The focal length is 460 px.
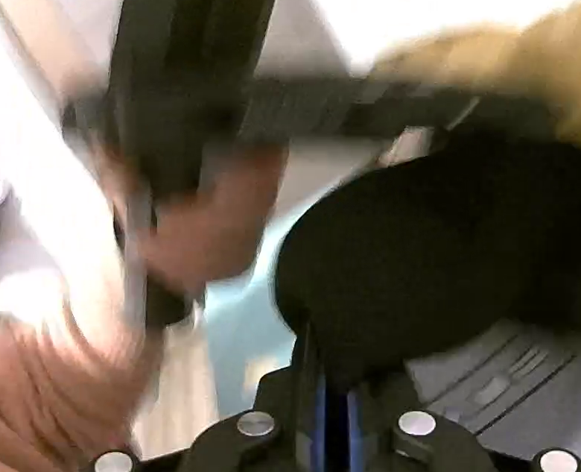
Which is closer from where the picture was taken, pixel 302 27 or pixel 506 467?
pixel 506 467

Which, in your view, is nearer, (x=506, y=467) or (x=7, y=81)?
(x=506, y=467)

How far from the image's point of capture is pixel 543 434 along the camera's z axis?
0.19m

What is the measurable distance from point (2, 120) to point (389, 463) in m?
1.67

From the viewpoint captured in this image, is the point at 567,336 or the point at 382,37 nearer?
the point at 567,336

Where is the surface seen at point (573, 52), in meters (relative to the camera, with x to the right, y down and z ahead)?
(0.176, -0.115, 0.230)

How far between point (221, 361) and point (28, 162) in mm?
1368

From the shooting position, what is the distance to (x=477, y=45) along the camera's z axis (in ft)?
1.19

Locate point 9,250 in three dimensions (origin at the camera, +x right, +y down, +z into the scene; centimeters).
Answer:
(-106.8, 6.2, 150.0)

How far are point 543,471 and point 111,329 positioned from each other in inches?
8.13

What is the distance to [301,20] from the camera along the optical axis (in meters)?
1.38

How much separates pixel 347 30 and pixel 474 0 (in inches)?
32.09

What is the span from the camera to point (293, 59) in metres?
1.43

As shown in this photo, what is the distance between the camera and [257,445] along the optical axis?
0.242ft

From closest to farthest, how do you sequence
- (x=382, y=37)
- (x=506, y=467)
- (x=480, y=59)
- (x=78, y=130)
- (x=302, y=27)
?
(x=506, y=467) < (x=78, y=130) < (x=480, y=59) < (x=382, y=37) < (x=302, y=27)

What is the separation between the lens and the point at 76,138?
5.36 inches

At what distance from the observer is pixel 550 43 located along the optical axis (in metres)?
0.25

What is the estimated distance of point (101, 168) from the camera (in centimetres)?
13.4

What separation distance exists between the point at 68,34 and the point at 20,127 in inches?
13.91

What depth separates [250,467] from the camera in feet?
0.23

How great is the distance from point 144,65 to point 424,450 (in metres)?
0.12

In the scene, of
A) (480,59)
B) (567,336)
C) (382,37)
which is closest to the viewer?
(567,336)

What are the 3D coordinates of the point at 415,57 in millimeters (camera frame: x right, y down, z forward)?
(130, -189, 446)
